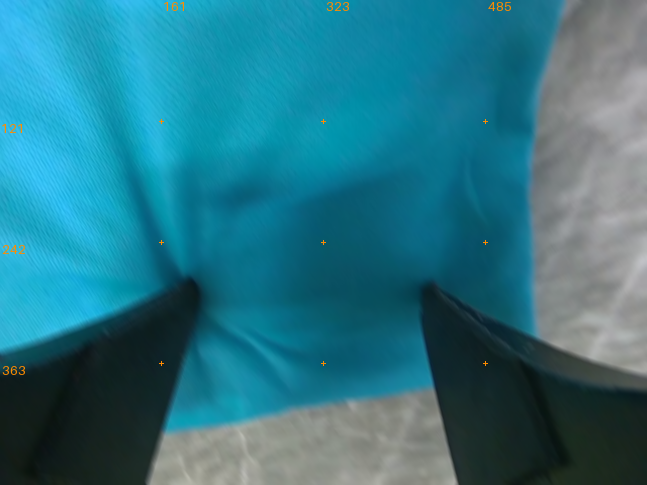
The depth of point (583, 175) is fifteen centimetres.
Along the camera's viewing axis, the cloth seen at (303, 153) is twelve centimetres out.
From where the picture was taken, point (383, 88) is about twelve centimetres away.
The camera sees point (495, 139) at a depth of thirteen centimetres.
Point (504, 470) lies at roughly eight centimetres from the camera.
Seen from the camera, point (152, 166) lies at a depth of twelve centimetres.
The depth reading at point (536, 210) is fifteen centimetres.
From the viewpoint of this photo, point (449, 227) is fourteen centimetres away.
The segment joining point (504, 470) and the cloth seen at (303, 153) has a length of ten centimetres.
